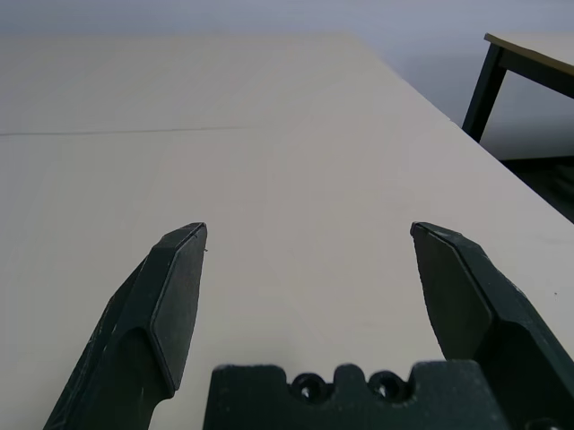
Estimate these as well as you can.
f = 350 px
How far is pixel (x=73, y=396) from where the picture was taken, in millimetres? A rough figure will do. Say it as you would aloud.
sixty-three millimetres
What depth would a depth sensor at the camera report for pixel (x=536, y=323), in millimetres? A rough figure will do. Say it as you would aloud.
seventy-four millimetres
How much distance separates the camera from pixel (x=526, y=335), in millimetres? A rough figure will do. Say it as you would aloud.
seventy-three millimetres
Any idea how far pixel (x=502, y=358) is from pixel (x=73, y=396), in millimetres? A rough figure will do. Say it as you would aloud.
eighty-nine millimetres
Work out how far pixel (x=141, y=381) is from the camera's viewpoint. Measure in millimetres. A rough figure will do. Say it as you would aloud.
seventy-nine millimetres
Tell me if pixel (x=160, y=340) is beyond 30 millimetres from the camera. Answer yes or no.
yes
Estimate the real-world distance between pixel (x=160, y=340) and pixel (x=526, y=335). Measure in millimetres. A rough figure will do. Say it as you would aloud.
seventy-nine millimetres
